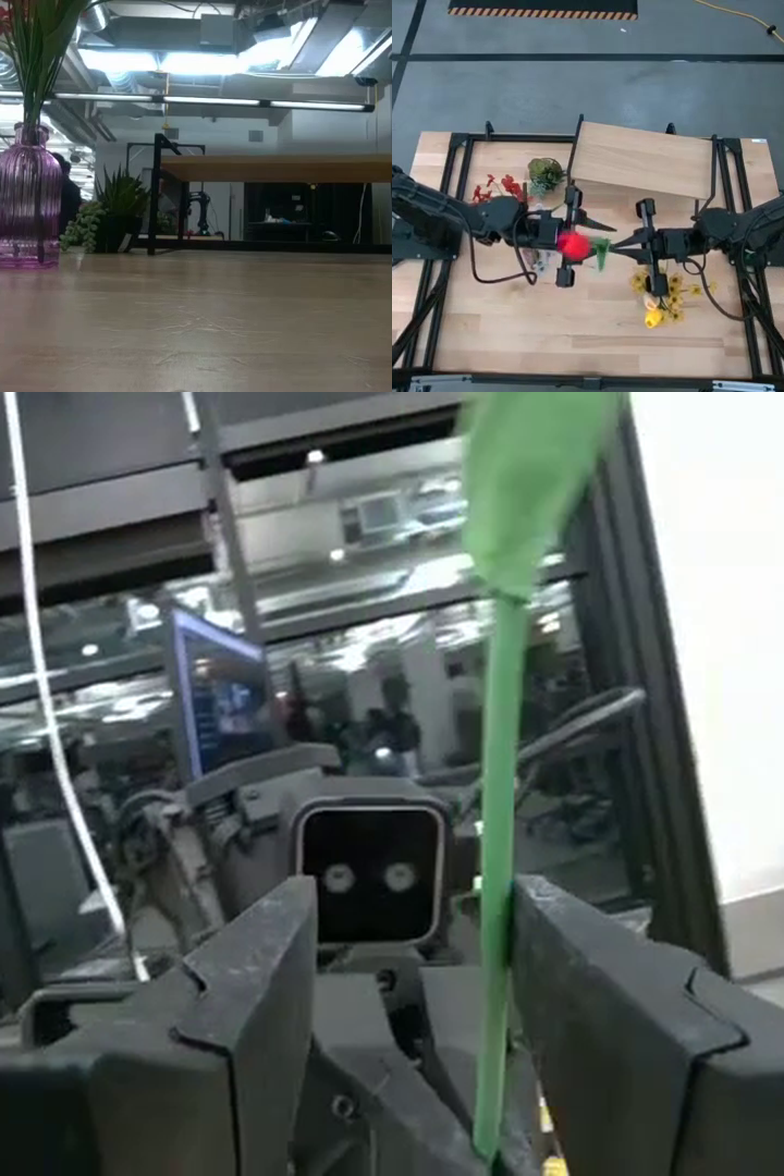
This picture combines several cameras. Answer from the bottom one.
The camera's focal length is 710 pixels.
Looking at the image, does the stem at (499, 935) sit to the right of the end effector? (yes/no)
Yes
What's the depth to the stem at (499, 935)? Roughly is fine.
101 mm
